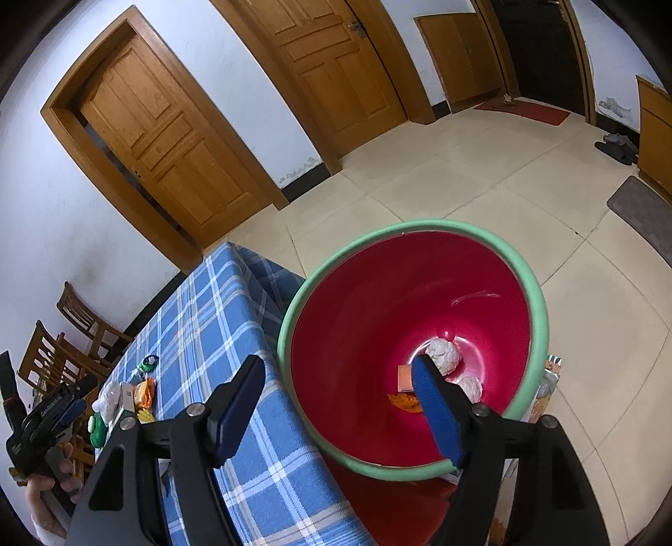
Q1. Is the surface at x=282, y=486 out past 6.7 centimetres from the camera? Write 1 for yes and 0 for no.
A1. 1

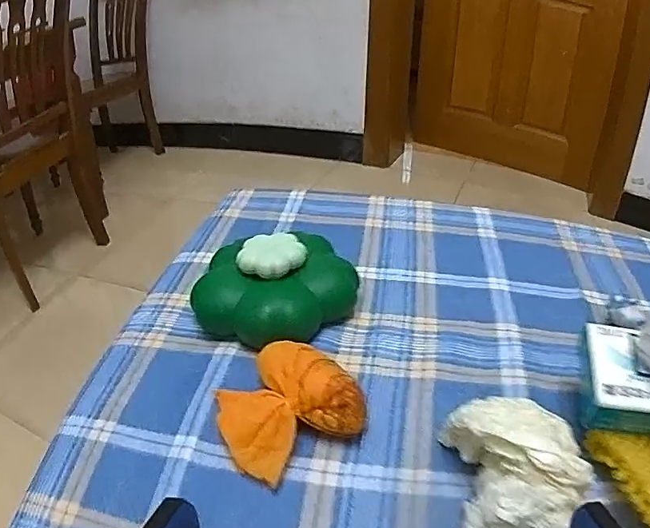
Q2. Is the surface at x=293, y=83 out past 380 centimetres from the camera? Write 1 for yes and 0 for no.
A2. 0

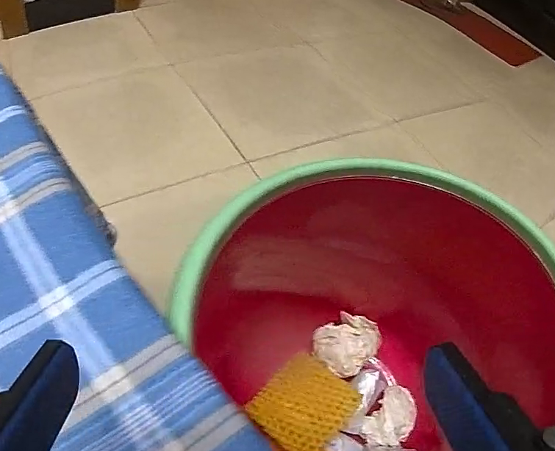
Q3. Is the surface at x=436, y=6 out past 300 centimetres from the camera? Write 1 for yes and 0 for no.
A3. 0

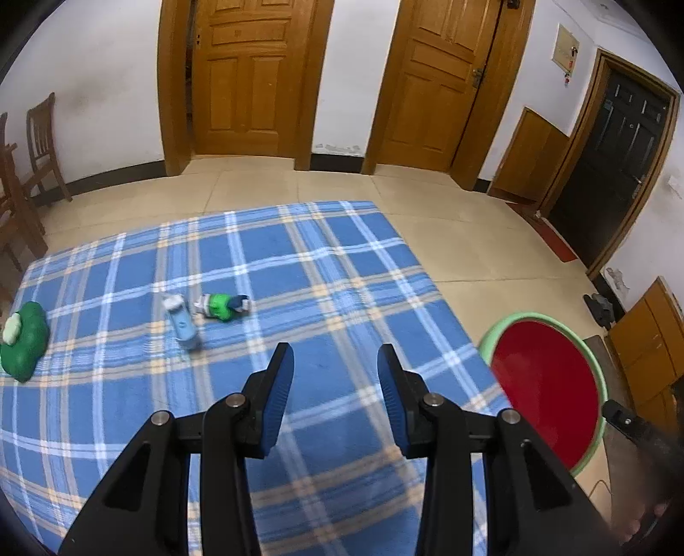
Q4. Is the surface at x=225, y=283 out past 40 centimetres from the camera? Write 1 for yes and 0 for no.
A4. 0

